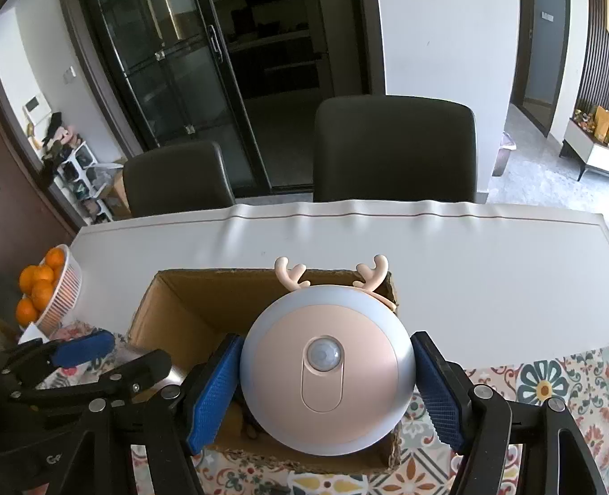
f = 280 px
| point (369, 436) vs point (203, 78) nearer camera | point (369, 436) |
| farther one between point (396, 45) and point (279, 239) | point (396, 45) |
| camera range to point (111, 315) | 44.1 cm |
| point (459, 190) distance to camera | 55.8 cm |
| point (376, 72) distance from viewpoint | 96.4 cm |
